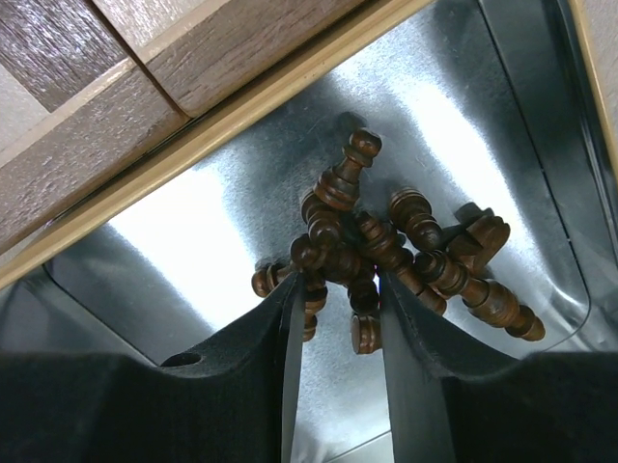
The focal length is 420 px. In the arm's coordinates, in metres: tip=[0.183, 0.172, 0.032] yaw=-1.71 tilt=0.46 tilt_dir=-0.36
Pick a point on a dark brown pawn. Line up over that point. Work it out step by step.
Dark brown pawn: at (337, 185)
Going straight down, the gripper lands at: (340, 268)
Gap right in the picture ≈ -0.001 m
Gap up in the picture ≈ 0.033 m
Picture right, in the arm's axes = (cos(yaw), sin(yaw)) = (cos(-1.71), sin(-1.71)) = (-0.139, -0.990)
Picture up, in the arm's axes = (-sin(yaw), cos(yaw)) = (0.990, -0.139)
Move = gap right × picture right + gap up × picture up = -0.001 × (-0.139, -0.990) + 0.033 × (0.990, -0.139) = (0.033, -0.004) m
Target = tip + move = (0.183, 0.172) + (0.033, -0.004) = (0.216, 0.168) m
Distance to move = √(0.033² + (-0.004)²) = 0.033 m
Lined up already (within 0.02 m)? 0.033 ≥ 0.02, so no
